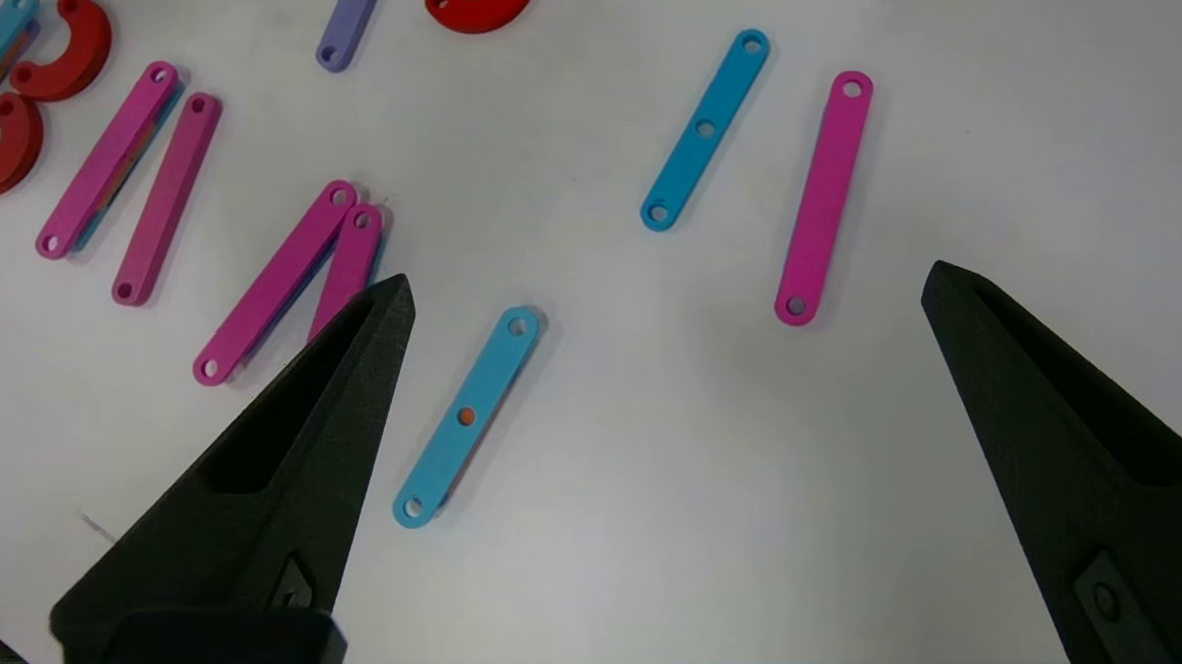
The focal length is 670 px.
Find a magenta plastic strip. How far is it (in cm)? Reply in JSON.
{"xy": [124, 140], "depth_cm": 37.8}
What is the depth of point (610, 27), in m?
0.366
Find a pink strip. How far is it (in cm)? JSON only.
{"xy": [851, 89], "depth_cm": 33.7}
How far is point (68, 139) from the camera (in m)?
0.397
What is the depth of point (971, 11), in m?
0.342
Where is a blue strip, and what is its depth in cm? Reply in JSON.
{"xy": [738, 74], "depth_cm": 34.4}
